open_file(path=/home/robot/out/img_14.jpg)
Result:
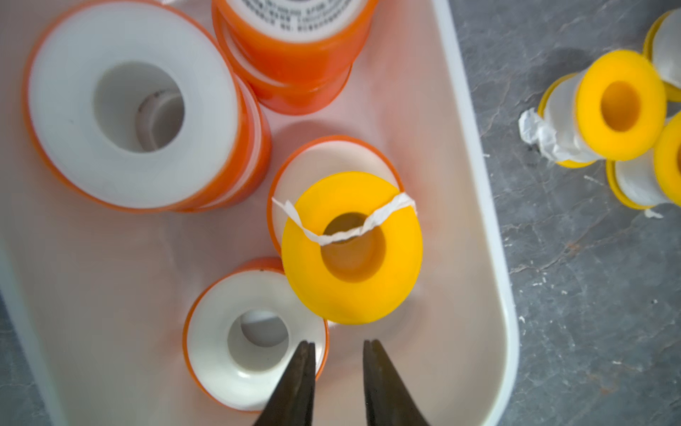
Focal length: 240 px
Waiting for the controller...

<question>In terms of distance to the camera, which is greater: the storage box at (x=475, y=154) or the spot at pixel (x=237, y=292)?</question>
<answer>That would be the spot at pixel (x=237, y=292).</answer>
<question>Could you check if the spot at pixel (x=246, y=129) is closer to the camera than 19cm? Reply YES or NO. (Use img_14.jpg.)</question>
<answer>YES.</answer>
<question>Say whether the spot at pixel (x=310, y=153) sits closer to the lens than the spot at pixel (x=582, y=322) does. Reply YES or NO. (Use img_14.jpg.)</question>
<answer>YES.</answer>
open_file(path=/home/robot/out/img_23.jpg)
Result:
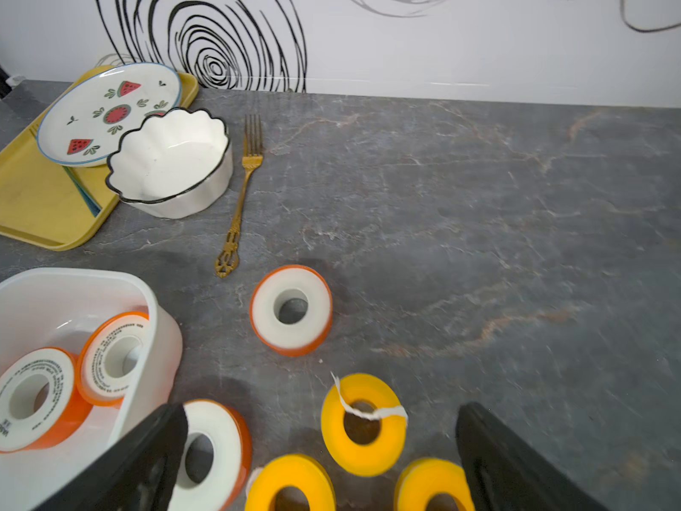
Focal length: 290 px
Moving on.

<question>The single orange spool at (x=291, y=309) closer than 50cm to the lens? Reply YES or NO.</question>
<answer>YES.</answer>
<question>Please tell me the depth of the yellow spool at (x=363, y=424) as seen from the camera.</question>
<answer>Approximately 22cm.</answer>
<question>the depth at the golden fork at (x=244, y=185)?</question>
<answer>33cm.</answer>
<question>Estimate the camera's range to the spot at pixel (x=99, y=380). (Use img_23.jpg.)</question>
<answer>21cm.</answer>
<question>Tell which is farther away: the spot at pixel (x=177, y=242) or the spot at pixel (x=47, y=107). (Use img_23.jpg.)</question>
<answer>The spot at pixel (x=47, y=107) is the farther one.</answer>
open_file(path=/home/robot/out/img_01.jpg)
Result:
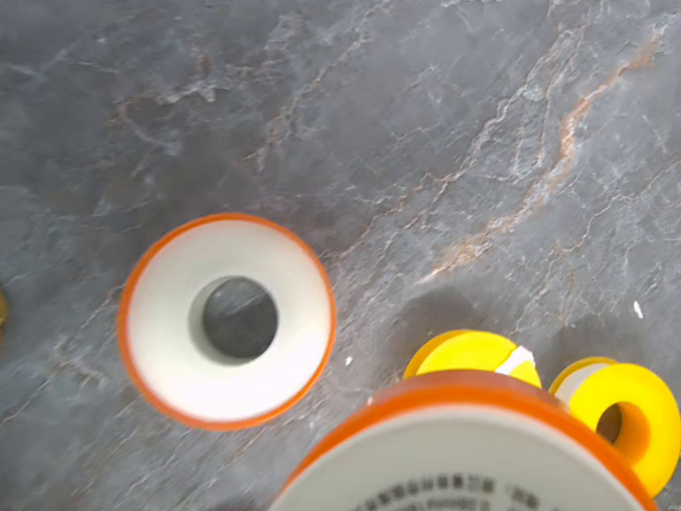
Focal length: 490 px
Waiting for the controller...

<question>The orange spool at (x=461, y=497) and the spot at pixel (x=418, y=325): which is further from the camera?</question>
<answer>The spot at pixel (x=418, y=325) is farther.</answer>
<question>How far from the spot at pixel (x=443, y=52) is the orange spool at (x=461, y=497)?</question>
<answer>Looks like 20cm.</answer>
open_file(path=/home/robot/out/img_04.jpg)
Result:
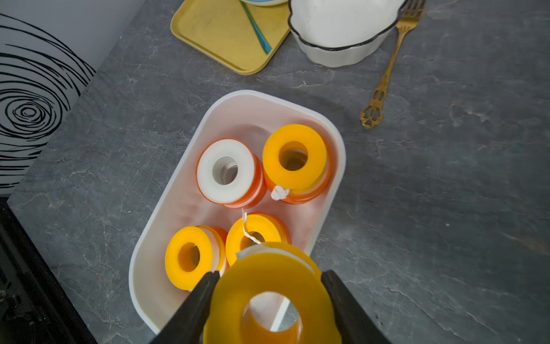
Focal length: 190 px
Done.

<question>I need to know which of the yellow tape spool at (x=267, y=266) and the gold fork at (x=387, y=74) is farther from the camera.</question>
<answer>The farther one is the gold fork.</answer>
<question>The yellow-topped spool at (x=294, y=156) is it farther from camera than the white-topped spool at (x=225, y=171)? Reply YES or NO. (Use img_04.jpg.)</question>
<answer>NO.</answer>
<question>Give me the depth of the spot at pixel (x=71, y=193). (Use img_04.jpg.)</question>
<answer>I'd say 34cm.</answer>
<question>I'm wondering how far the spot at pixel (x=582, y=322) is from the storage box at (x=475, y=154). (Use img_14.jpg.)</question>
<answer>Somewhere around 17cm.</answer>
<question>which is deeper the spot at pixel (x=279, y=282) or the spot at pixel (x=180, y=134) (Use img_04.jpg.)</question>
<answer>The spot at pixel (x=180, y=134).</answer>
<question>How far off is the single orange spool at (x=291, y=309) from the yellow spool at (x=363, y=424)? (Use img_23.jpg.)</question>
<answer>approx 11cm</answer>
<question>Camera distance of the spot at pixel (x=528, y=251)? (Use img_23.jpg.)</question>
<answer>Maybe 29cm.</answer>
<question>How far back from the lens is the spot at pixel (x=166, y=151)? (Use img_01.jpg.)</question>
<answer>The camera is 22cm from the spot at pixel (x=166, y=151).</answer>
